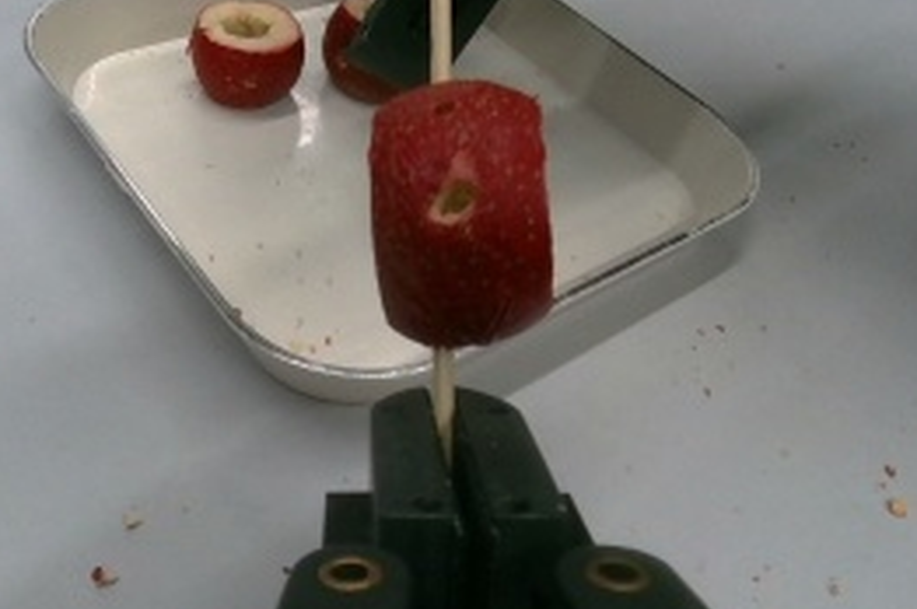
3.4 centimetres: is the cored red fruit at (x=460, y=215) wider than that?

no

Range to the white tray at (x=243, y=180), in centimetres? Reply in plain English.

The camera is separated from the white tray at (x=243, y=180) by 18.9 centimetres.

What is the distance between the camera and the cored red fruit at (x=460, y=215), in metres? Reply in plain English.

In this image, the depth of the cored red fruit at (x=460, y=215) is roughly 0.079 metres.

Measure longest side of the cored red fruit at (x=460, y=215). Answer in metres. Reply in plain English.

The longest visible dimension of the cored red fruit at (x=460, y=215) is 0.028 metres.

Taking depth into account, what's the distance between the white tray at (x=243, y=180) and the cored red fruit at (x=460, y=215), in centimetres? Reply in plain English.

The Euclidean distance from the white tray at (x=243, y=180) to the cored red fruit at (x=460, y=215) measures 12.2 centimetres.

